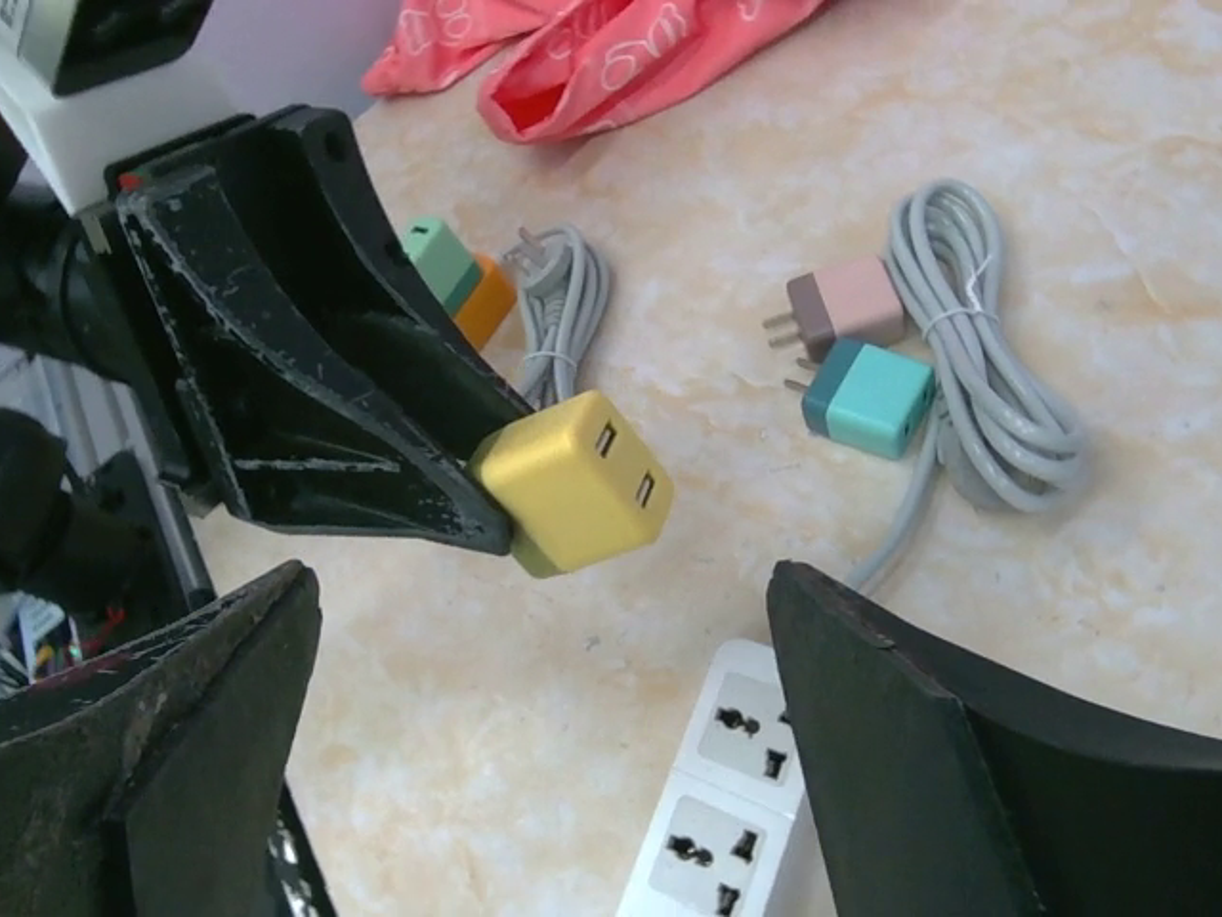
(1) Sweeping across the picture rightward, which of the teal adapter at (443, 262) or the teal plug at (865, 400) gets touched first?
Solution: the teal adapter
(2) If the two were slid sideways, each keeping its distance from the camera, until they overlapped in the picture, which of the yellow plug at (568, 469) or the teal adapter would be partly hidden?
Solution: the teal adapter
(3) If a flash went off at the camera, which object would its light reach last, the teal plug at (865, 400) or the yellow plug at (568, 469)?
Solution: the teal plug
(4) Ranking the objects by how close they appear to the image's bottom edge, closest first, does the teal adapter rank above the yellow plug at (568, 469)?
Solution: no
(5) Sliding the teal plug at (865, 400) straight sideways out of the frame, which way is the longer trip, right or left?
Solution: left
